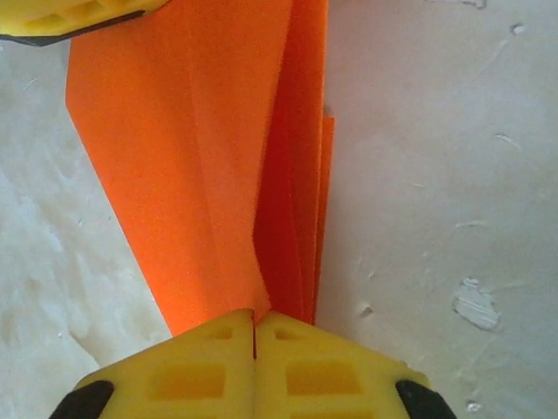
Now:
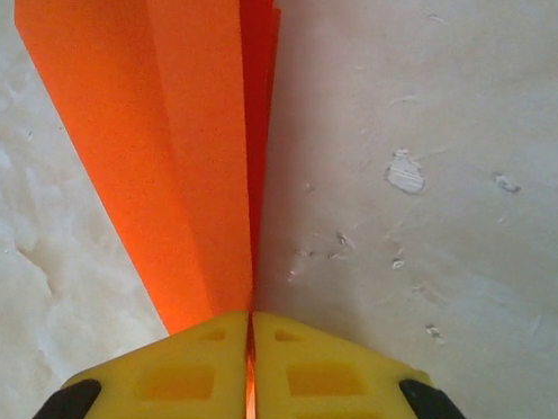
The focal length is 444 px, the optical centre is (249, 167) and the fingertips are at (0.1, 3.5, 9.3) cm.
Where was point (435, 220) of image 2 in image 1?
[516, 363]
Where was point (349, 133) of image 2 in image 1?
[410, 255]
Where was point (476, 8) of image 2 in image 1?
[550, 129]
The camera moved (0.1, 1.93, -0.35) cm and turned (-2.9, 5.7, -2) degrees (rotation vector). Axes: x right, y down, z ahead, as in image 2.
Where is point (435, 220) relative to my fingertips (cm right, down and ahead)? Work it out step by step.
Match in image 1: (516, 363)
Lens distortion: small
Corrected for the turn = (516, 363) rotated by (2.9, -5.7, 2) degrees = (448, 335)
Disparity in y = 335 - 220 = 115 px
Pixels from centre = 335 - 167 = 168 px
Depth = (focal length * move down - pixels from centre * move ahead) / disparity = (444 * 1.93 - 168 * (-0.35)) / 115 = (856.92 - (-58.8)) / 115 = 915.72 / 115 = 8.0 cm
Right of the camera = (x - centre x) * depth / focal length = (435 - 249) * 8.0 / 444 = 3.4 cm
Down from the camera = (y - centre y) * depth / focal length = (220 - 167) * 8.0 / 444 = 1.0 cm
From the fingertips = (right, down, depth) - fingertips = (3.4, 1.0, 8.0) - (0.1, 3.5, 9.3) = (3.3, -2.5, -1.3) cm
Between the fingers? no
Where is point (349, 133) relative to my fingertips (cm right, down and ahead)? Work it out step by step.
Match in image 1: (410, 255)
Lens distortion: small
Corrected for the turn = (410, 255) rotated by (2.9, -5.7, 2) degrees = (358, 234)
Disparity in y = 234 - 133 = 101 px
Pixels from centre = 234 - 167 = 67 px
Depth = (focal length * move down - pixels from centre * move ahead) / disparity = (444 * 1.93 - 67 * (-0.35)) / 101 = (856.92 - (-23.45)) / 101 = 880.37 / 101 = 8.7 cm
Right of the camera = (x - centre x) * depth / focal length = (349 - 249) * 8.7 / 444 = 2.0 cm
Down from the camera = (y - centre y) * depth / focal length = (133 - 167) * 8.7 / 444 = -0.7 cm
From the fingertips = (right, down, depth) - fingertips = (2.0, -0.7, 8.7) - (0.1, 3.5, 9.3) = (1.9, -4.2, -0.6) cm
Between the fingers? no
